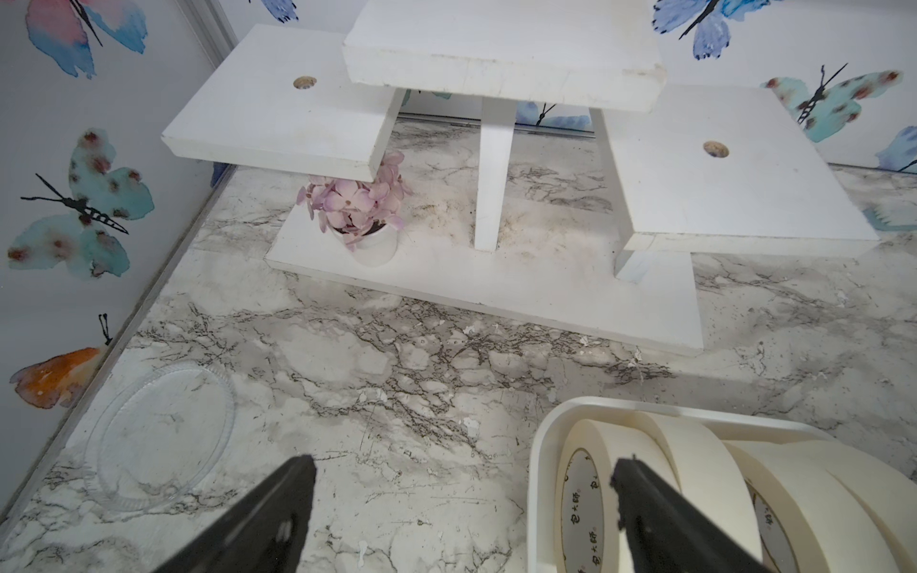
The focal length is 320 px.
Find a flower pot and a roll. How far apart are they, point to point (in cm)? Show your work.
Flower pot: pixel (374, 251), depth ~ 32.0 cm
Roll: pixel (819, 522), depth ~ 16.8 cm
Gap in the image plane ~ 31.4 cm
Depth gap = 32.0 - 16.8 = 15.2 cm
Distance = sqrt(gap in the image plane**2 + depth gap**2) = sqrt(31.4**2 + 15.2**2) = 34.9 cm
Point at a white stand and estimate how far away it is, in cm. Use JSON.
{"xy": [498, 110], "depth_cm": 22.8}
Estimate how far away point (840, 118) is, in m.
0.45
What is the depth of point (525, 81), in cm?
15.2
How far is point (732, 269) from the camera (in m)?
0.38
